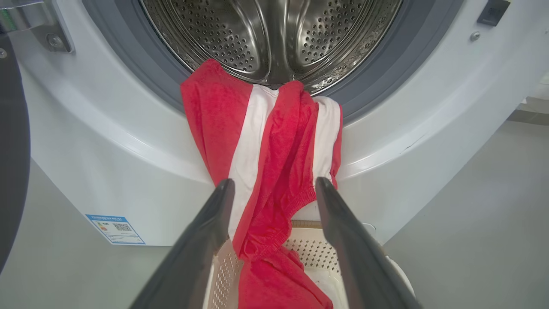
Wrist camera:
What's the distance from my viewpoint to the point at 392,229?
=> About 0.428 m from the camera.
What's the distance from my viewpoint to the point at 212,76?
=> About 0.246 m from the camera.
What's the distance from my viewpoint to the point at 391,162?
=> About 0.289 m from the camera.
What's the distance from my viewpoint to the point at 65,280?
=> About 0.385 m from the camera.
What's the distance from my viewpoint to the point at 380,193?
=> About 0.340 m from the camera.
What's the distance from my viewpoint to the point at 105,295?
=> About 0.377 m from the camera.
